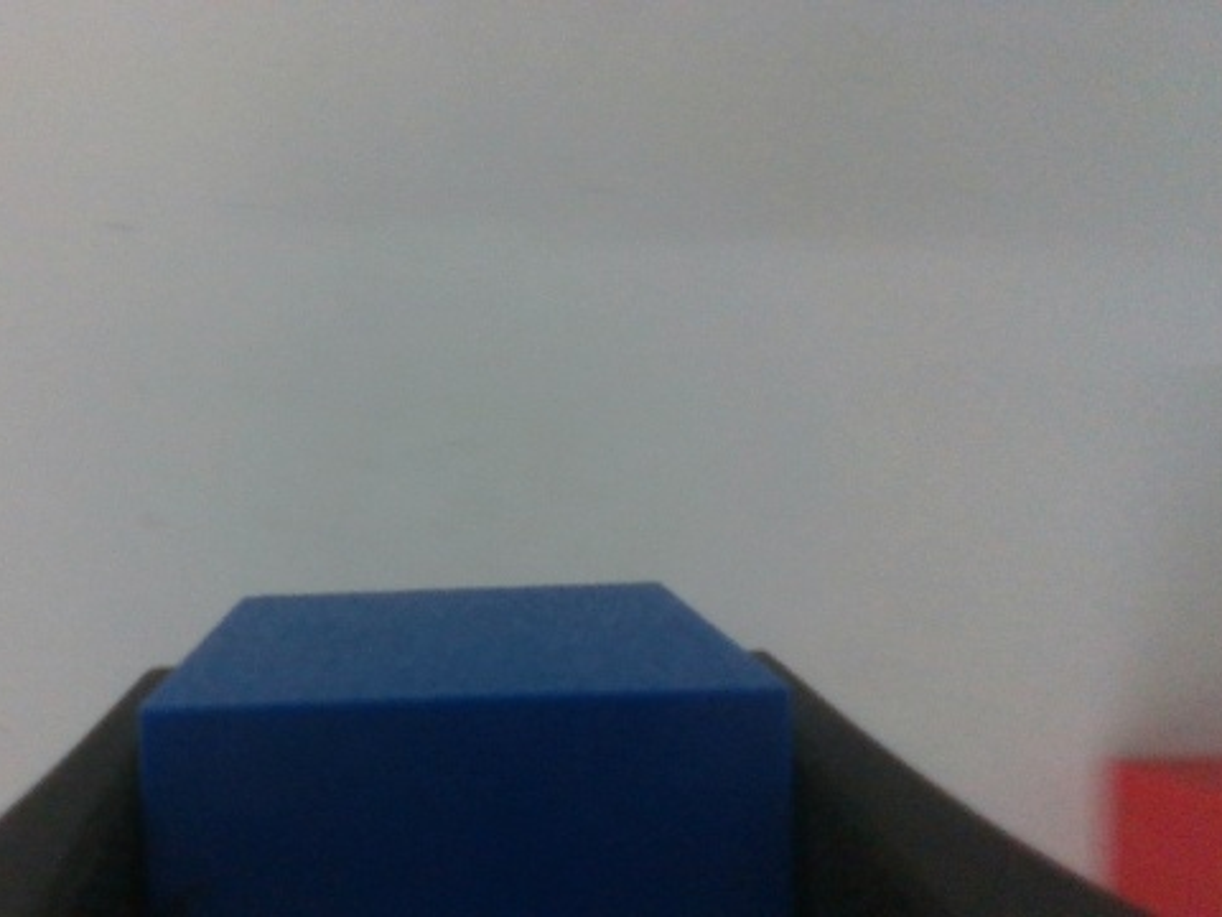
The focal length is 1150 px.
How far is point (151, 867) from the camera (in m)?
0.094
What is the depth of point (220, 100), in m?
0.278
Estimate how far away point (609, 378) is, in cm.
28.1
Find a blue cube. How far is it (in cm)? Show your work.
Location: (472, 752)
Endpoints: (141, 750), (790, 750)
Span in the image = 790 - 141 = 649 px
Physical span: about 5.3 cm
Depth = focal length * physical span / span in the image = 1150 * 5.3 / 649 = 9.4 cm
